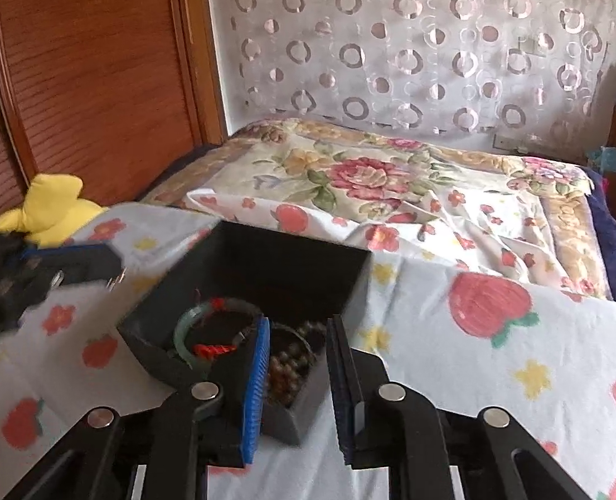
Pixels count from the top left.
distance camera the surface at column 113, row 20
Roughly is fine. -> Approximately 74 centimetres
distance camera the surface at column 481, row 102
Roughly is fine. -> Approximately 161 centimetres
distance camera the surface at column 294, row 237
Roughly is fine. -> Approximately 25 centimetres
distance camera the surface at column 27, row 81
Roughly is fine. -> Approximately 56 centimetres
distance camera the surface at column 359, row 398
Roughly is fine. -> Approximately 8 centimetres
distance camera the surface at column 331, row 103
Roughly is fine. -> Approximately 195 centimetres
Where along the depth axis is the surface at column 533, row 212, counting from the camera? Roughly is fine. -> Approximately 82 centimetres
